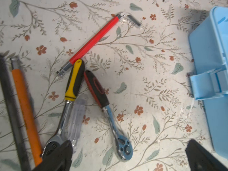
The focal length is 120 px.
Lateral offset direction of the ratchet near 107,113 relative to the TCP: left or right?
Left

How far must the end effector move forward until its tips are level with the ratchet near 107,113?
84 millimetres

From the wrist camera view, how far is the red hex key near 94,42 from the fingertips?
181 millimetres

